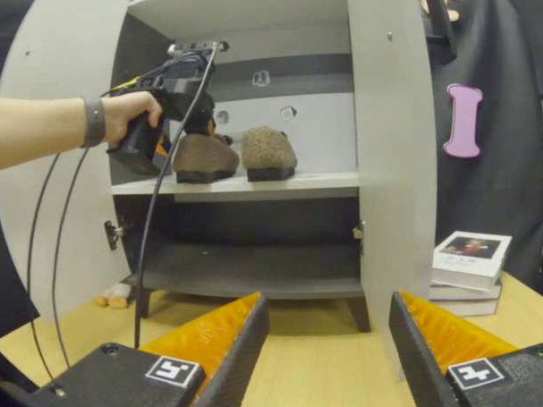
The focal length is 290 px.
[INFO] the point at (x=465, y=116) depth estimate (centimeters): 77.1
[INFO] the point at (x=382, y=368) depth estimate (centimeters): 34.0
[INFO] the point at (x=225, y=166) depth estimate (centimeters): 47.0
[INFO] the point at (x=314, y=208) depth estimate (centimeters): 66.7
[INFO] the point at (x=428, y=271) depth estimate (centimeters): 17.0
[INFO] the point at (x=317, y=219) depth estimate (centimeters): 67.0
